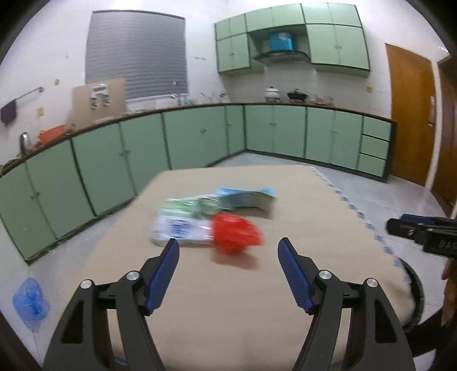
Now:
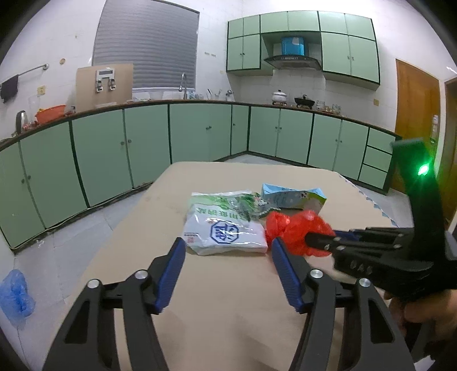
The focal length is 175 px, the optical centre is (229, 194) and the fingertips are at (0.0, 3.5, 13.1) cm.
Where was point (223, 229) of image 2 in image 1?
[180, 227]
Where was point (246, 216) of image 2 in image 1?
[202, 216]
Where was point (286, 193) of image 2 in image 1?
[238, 194]
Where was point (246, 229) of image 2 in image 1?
[201, 226]
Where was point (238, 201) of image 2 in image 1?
[195, 204]
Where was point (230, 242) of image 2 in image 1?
[184, 237]
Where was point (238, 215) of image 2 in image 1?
[195, 215]
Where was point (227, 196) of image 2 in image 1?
[190, 200]
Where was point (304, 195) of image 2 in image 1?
[254, 195]
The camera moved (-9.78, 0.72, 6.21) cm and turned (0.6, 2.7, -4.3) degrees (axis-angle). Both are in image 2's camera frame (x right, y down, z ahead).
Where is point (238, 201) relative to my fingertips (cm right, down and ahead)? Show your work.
In image 1: (195, 204)
Lens distortion: small
With the camera's turn undone = (195, 204) rotated by (-0.6, -2.7, 4.3) degrees = (186, 203)
Disparity in x = 186 - 238 = -52 px
Pixels from centre = 186 - 229 = -43 px
Depth = (focal length * move right - pixels from centre * move ahead) / disparity = (175 * (-9.78) - (-43) * 6.21) / (-52) = (-1711.5 - (-267.03)) / (-52) = -1444.47 / (-52) = 27.8 cm
Right of the camera = (x - centre x) * depth / focal length = (238 - 229) * 27.8 / 175 = 1.4 cm
Down from the camera = (y - centre y) * depth / focal length = (201 - 194) * 27.8 / 175 = 1.1 cm
From the fingertips = (right, down, depth) - fingertips = (1.4, 1.1, 27.8) - (0.0, 3.5, 13.1) = (1.4, -2.4, 14.7) cm
Between the fingers? no
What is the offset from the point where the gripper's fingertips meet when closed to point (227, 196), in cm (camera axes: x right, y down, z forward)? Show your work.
In image 1: (190, 200)
Lens distortion: small
With the camera's turn undone = (190, 200) rotated by (-0.6, -2.7, 4.3) degrees = (181, 199)
Disparity in x = 181 - 227 = -46 px
Pixels from centre = 181 - 229 = -48 px
Depth = (focal length * move right - pixels from centre * move ahead) / disparity = (175 * (-9.78) - (-48) * 6.21) / (-46) = (-1711.5 - (-298.08)) / (-46) = -1413.42 / (-46) = 30.7 cm
Right of the camera: about -0.3 cm
Down from the camera: about 0.5 cm
From the fingertips = (right, down, depth) - fingertips = (-0.3, 0.5, 30.7) - (0.0, 3.5, 13.1) = (-0.3, -3.0, 17.6) cm
Between the fingers? no
